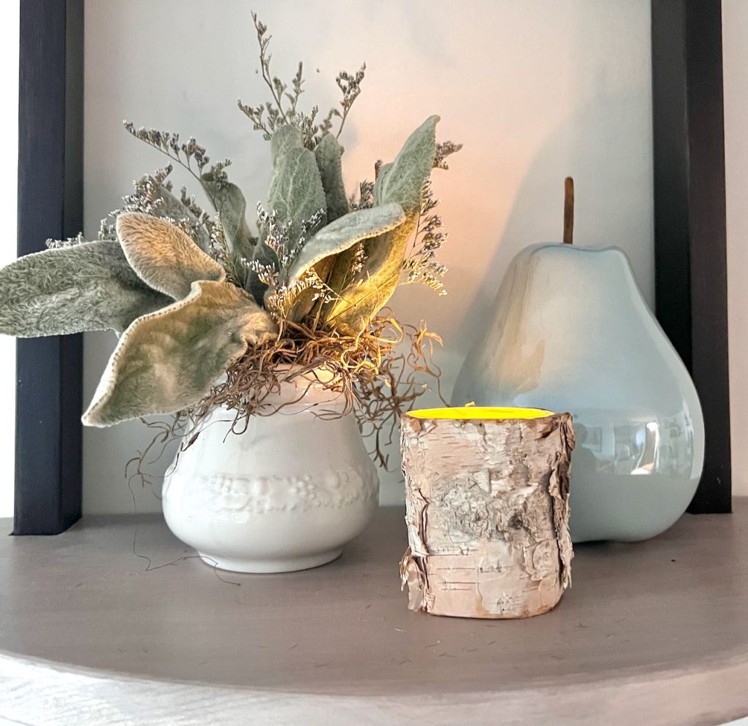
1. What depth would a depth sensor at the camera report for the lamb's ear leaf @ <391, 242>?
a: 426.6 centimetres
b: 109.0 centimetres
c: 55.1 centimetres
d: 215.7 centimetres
c
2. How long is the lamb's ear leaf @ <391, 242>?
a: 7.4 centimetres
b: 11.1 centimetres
b
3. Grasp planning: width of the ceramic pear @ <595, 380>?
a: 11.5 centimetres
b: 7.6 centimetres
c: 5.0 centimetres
a
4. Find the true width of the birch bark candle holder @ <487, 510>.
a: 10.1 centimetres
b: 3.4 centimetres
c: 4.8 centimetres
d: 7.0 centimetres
d
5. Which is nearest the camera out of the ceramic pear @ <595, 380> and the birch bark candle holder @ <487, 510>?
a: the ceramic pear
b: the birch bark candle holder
b
